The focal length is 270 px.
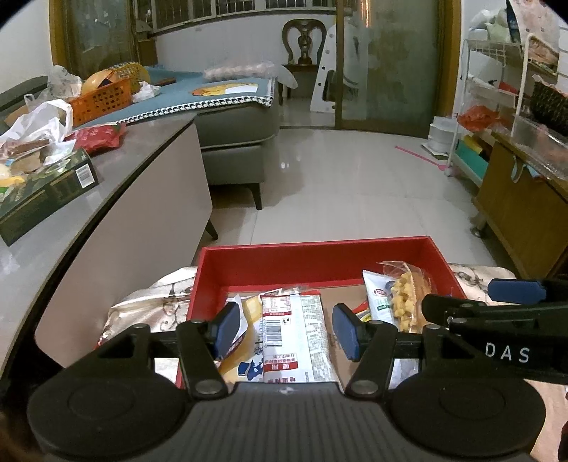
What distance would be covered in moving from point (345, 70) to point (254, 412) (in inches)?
72.70

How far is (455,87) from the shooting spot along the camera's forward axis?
1.115m

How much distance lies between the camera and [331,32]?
4.616 ft

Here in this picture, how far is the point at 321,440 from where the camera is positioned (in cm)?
4.3

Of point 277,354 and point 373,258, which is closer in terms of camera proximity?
point 277,354

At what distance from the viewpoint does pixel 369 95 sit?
58.43 inches

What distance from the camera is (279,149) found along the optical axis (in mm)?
1340

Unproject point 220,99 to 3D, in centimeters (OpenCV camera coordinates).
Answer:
(-17.9, -40.3, 62.6)

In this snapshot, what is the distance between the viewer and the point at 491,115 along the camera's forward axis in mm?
716

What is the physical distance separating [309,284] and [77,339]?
0.299m

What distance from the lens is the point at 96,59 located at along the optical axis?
1225mm

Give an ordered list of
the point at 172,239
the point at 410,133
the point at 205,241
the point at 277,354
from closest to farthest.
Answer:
1. the point at 277,354
2. the point at 172,239
3. the point at 205,241
4. the point at 410,133

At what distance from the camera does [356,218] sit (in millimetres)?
886

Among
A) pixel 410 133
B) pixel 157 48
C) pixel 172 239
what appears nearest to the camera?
pixel 172 239

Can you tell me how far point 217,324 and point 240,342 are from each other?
140 mm

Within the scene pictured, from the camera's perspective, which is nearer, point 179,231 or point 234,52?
point 179,231

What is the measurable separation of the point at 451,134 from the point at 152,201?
1522 millimetres

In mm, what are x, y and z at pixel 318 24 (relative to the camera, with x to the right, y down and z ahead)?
(322, -2214, 1921)

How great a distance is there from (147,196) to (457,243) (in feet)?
2.973

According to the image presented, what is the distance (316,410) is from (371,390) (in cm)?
1.6

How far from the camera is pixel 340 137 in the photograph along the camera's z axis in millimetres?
1490

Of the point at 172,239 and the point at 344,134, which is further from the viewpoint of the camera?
the point at 344,134

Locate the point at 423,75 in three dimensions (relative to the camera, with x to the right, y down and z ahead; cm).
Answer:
(90.1, -112.9, 129.2)
